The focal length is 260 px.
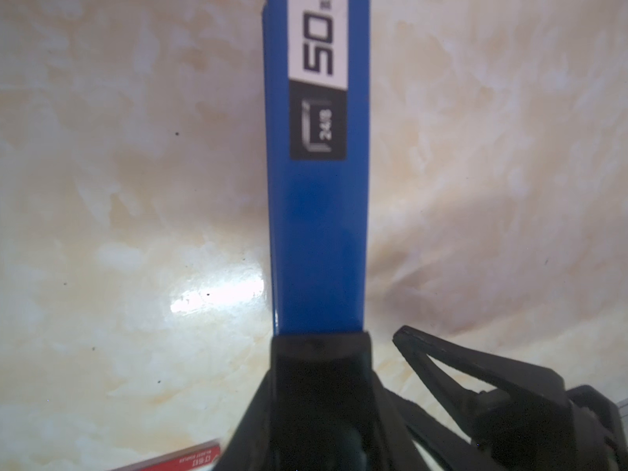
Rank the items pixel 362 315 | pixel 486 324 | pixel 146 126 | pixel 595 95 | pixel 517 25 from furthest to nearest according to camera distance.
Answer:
pixel 486 324 > pixel 595 95 > pixel 517 25 > pixel 146 126 > pixel 362 315

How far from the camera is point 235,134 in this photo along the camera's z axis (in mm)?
115

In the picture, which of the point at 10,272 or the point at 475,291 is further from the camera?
the point at 475,291

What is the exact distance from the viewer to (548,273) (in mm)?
211

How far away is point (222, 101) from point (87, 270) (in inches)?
3.63

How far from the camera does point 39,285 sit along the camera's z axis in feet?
0.386

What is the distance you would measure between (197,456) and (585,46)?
0.329 meters

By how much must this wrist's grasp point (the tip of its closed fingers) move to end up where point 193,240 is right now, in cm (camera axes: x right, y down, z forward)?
(-5.9, -4.9, 3.3)

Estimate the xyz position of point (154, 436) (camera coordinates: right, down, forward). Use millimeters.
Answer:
(-97, 115, 164)

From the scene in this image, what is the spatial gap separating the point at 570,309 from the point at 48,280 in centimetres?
37.8

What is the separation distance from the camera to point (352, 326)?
0.230 feet

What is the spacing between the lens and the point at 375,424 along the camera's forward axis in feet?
0.239

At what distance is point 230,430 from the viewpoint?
0.179 m

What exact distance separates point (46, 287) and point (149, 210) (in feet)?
0.181

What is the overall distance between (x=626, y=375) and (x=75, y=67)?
588 mm

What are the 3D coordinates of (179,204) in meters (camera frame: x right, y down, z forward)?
(-0.060, -0.013, 0.120)

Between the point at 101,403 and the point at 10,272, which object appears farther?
the point at 101,403

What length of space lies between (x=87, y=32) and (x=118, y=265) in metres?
0.085

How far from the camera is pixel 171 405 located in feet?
0.521

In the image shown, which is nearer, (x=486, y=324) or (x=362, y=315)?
(x=362, y=315)

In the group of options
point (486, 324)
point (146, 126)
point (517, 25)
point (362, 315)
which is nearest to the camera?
point (362, 315)

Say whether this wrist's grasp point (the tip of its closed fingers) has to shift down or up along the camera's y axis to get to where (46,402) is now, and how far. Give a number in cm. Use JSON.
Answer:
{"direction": "down", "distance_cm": 2.9}

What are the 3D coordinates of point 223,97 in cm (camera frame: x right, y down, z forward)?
(-3.7, -5.3, 10.9)

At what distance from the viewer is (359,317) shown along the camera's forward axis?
0.071 meters

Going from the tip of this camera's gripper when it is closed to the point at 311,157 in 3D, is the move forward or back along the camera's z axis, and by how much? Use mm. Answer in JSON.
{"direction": "back", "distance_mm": 32}

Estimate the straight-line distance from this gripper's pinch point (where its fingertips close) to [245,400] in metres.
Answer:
0.103

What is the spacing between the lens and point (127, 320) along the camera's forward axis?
5.25 inches
